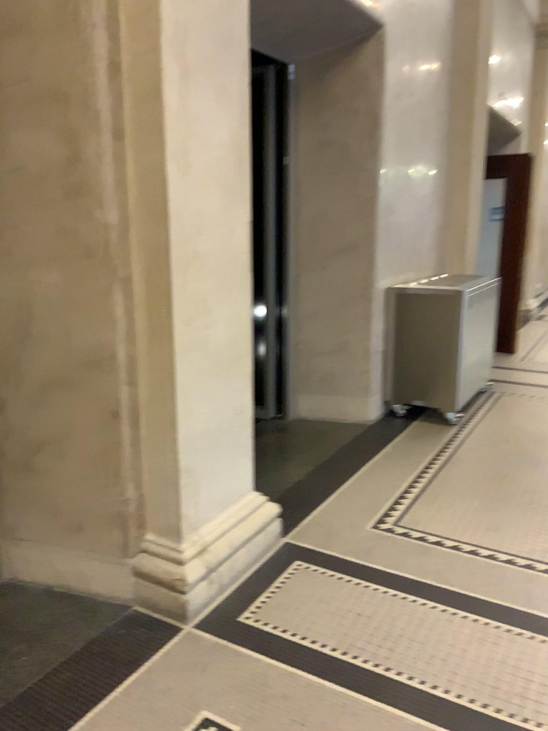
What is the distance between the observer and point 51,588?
2.53m

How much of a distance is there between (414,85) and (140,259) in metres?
3.38

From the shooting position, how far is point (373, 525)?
10.0ft

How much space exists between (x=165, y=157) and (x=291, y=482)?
82.6 inches

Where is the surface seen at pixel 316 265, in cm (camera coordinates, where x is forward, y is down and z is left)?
(444, -67, -32)

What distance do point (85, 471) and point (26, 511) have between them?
1.17 ft

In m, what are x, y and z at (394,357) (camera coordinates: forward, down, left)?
(4.67, 0.00, -0.93)

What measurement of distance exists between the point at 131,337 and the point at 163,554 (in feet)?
2.78

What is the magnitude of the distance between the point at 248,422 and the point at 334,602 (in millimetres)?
848

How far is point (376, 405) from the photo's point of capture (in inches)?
185

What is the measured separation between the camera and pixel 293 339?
460cm

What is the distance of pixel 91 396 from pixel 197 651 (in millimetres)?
986

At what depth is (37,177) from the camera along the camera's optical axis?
215cm

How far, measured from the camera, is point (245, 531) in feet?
9.00

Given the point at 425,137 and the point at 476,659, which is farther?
the point at 425,137

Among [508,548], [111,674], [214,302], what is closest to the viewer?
[111,674]

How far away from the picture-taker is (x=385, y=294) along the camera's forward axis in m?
4.59

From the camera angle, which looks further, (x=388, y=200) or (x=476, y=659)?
(x=388, y=200)

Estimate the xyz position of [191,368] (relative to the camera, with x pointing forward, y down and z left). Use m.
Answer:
(2.37, 0.04, 0.32)

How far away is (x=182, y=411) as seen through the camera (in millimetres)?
2320

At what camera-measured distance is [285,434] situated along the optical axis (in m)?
4.40

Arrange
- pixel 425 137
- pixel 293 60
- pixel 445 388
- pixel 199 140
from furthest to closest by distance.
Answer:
pixel 425 137 → pixel 445 388 → pixel 293 60 → pixel 199 140

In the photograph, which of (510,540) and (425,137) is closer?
(510,540)
